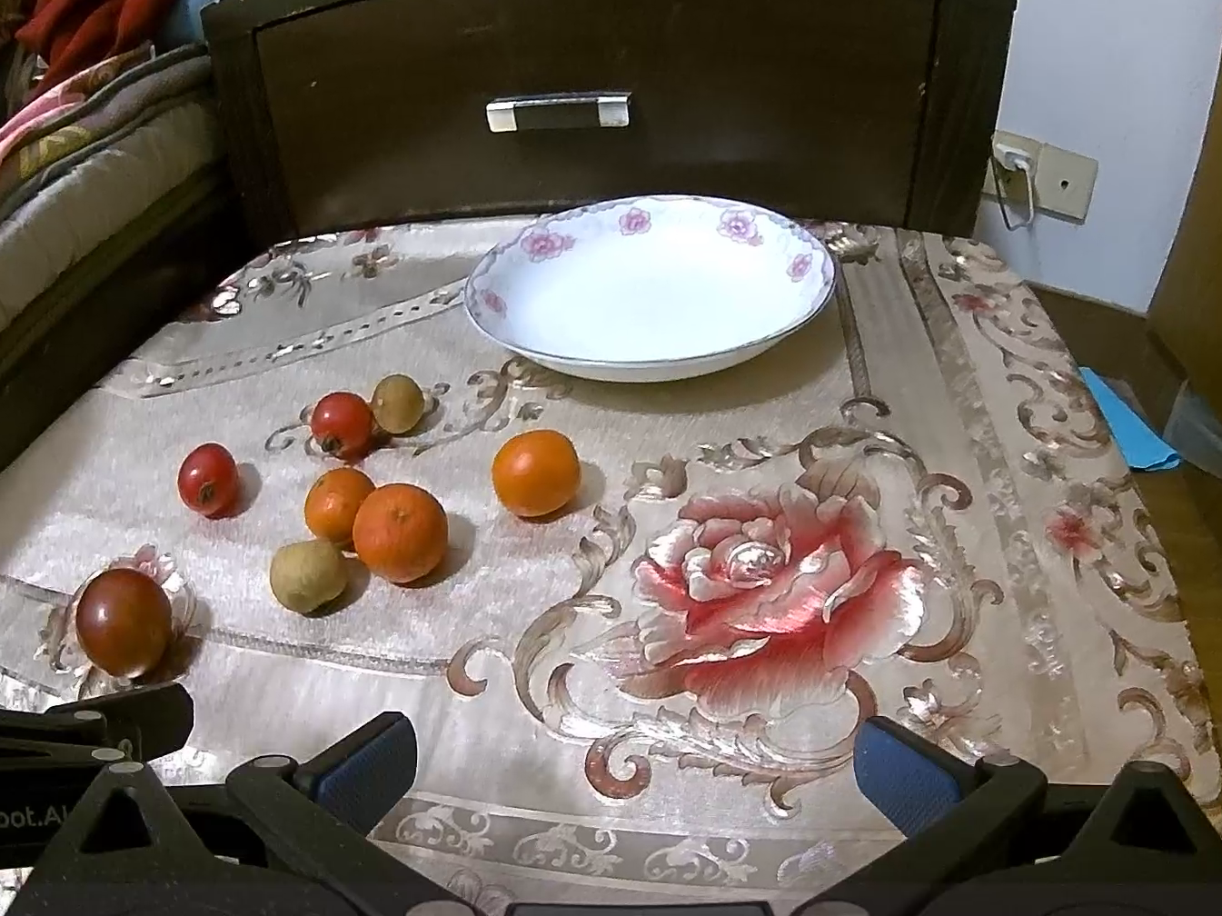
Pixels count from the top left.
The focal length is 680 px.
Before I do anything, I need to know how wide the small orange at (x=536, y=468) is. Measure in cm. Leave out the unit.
3.2
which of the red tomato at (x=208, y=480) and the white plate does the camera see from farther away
white plate
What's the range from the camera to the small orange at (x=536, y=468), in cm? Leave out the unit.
23.5
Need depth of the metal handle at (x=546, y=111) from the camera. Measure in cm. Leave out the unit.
34.2
